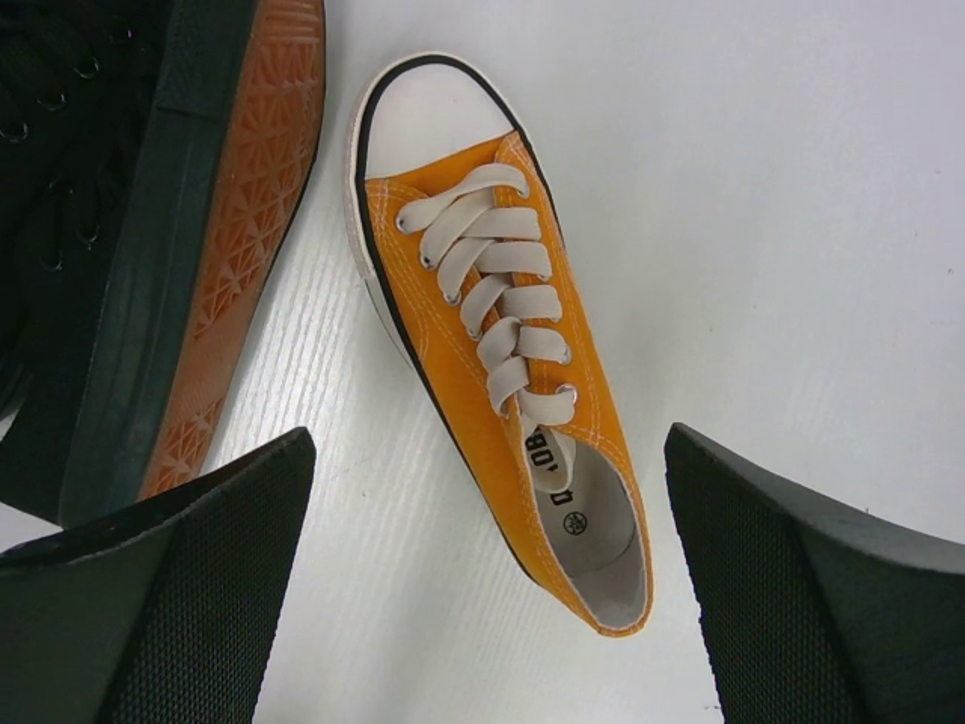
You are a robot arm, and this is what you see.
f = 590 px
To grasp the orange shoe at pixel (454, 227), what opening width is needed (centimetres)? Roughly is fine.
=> 7 centimetres
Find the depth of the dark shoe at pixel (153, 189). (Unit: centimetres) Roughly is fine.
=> 18 centimetres
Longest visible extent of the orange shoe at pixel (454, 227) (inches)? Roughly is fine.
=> 9 inches
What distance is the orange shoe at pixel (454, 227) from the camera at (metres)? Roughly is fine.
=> 0.23 metres
